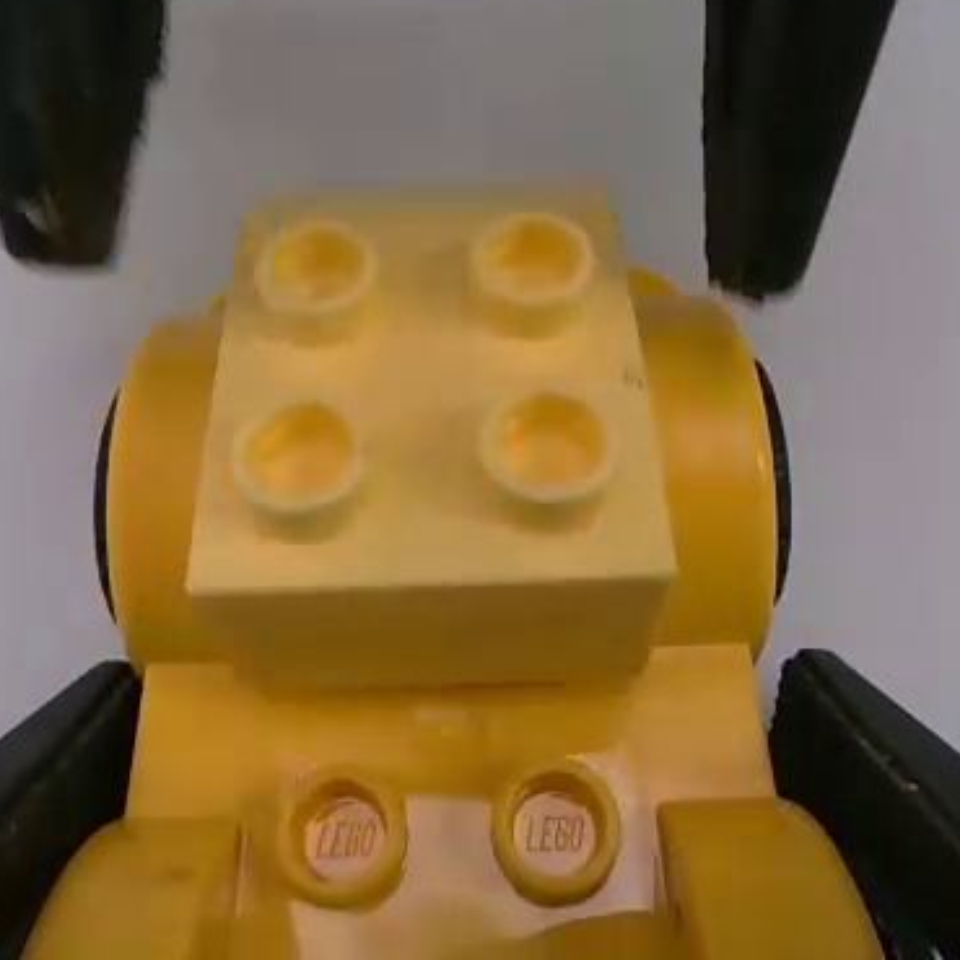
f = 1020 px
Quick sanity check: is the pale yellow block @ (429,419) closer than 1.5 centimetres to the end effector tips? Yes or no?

No.

